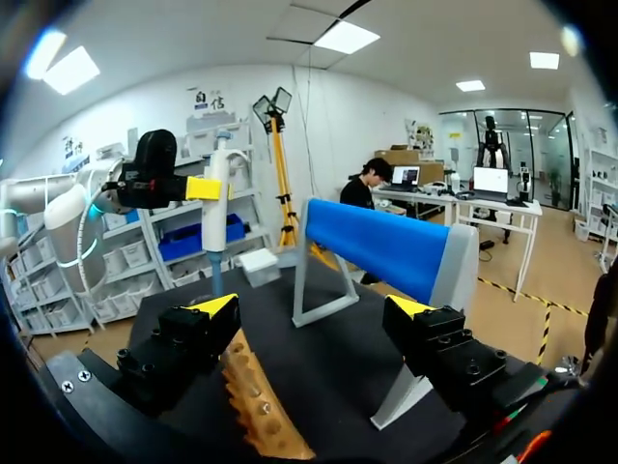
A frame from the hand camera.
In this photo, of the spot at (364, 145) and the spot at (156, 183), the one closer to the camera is the spot at (156, 183).
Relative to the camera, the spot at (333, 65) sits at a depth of 2.39 metres.
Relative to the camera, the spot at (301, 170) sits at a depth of 2.62 metres.
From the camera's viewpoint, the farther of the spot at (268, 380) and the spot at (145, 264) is the spot at (145, 264).
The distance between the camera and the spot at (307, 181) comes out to 2.69 metres.
